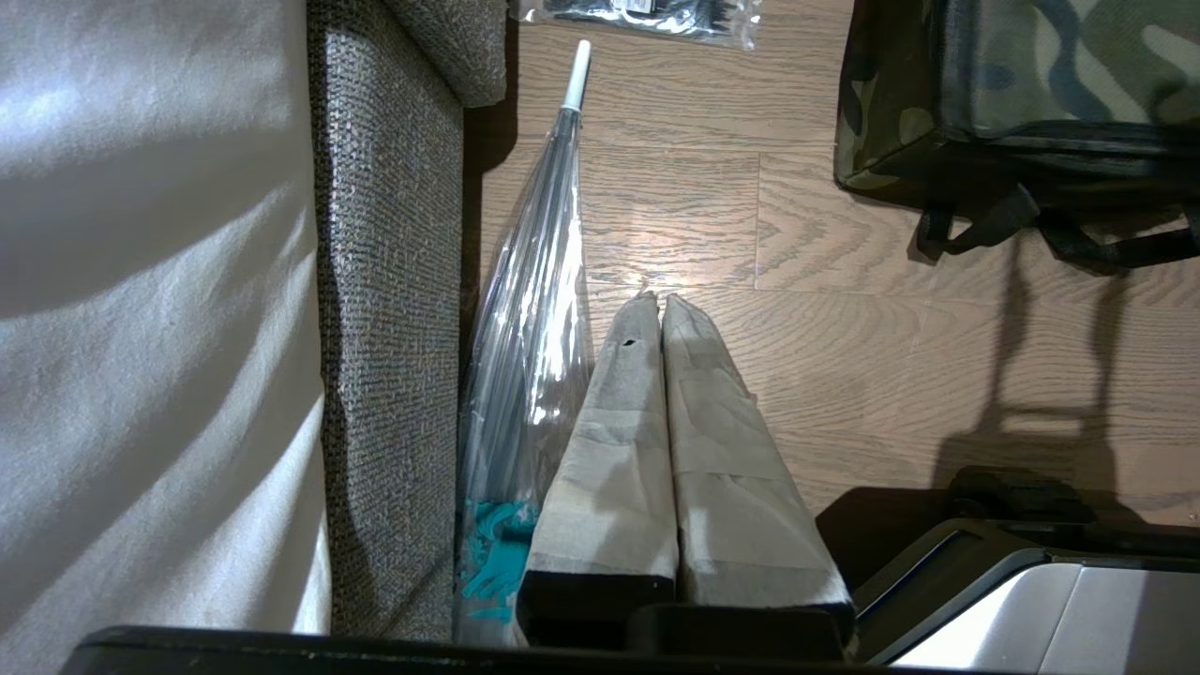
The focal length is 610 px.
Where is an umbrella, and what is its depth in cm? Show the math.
Pixel: (527, 371)
Edge pixels: (475, 333), (586, 353)
Apparent span = √((586 − 475)² + (353 − 333)²) = 113 px
True span ≈ 10.2 cm
Distance = focal length × true span ÷ apparent span = 610 × 10.2 ÷ 113 = 55.1 cm
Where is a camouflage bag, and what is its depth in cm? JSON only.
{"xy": [1018, 106], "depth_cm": 39.3}
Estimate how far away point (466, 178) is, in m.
0.59
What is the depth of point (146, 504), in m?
0.16
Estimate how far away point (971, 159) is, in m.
0.43
